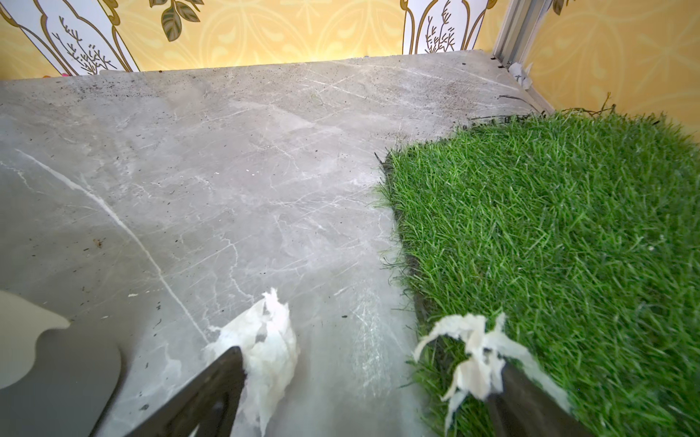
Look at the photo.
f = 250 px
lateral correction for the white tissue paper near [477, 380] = Right
